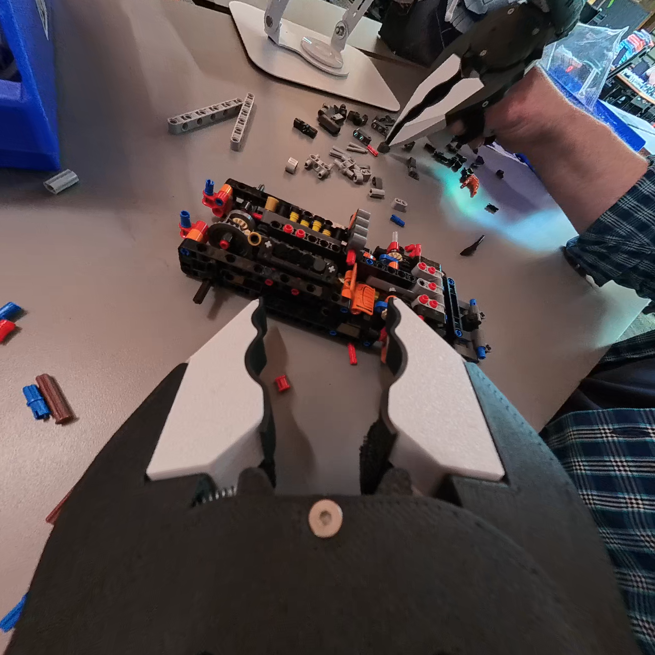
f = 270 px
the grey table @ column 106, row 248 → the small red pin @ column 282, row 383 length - 13 centimeters
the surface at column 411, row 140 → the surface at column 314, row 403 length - 32 centimeters
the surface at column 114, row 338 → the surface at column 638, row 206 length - 52 centimeters
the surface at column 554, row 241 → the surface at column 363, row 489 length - 46 centimeters
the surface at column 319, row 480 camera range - 15 centimeters
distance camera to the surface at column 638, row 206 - 32 centimeters
